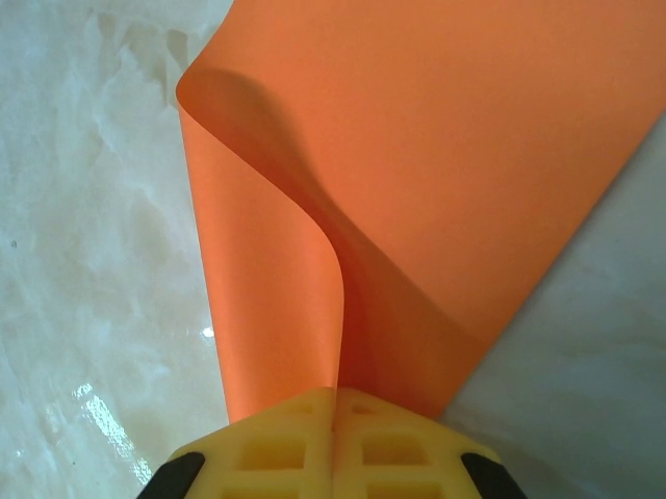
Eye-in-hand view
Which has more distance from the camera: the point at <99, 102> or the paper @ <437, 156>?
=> The point at <99, 102>.
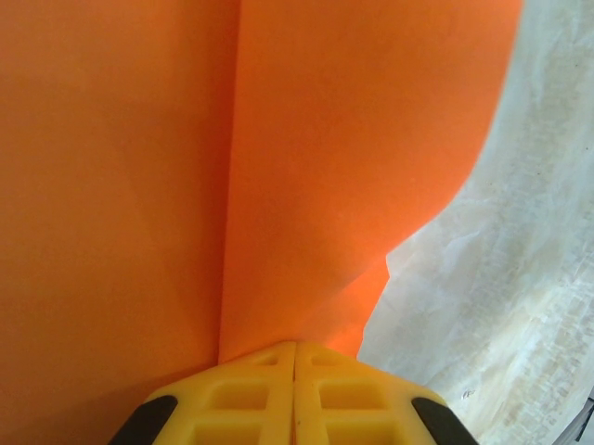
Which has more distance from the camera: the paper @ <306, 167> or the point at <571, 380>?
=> The point at <571, 380>.
